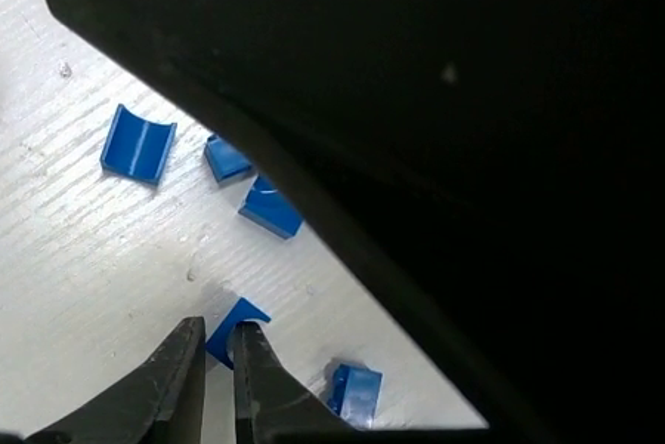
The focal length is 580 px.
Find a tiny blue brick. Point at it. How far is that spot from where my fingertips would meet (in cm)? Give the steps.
Where the fingertips would meet: pixel (228, 333), depth ≈ 14.9 cm
Tiny blue brick: pixel (266, 206), depth ≈ 15.4 cm
Ahead = object depth - fingertip depth = 15.4 - 14.9 = 0.5 cm
Right of the fingertips ≈ 1.0 cm
Down from the fingertips ≈ -3.3 cm
Straight-line distance = √(ahead² + right² + down²) = √(0.5² + 1.0² + (-3.3)²) = 3.5 cm
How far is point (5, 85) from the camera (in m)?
0.149
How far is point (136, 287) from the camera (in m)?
0.153
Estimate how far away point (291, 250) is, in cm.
16.1
